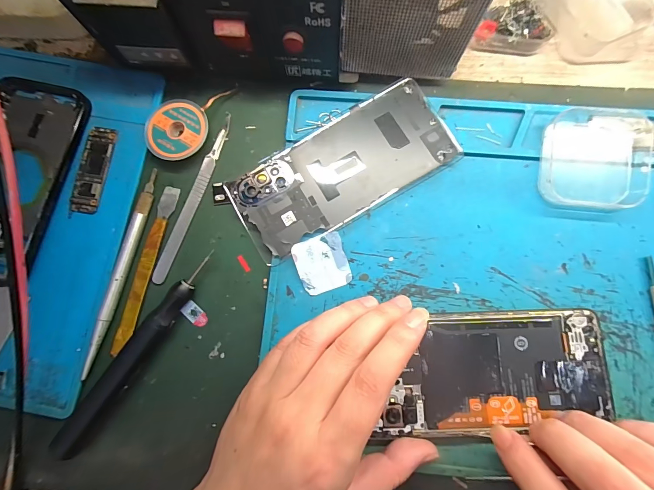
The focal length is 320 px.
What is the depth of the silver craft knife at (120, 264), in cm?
21.2
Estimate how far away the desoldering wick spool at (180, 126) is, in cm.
22.6
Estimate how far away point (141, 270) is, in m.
0.21
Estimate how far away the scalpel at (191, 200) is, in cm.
22.5
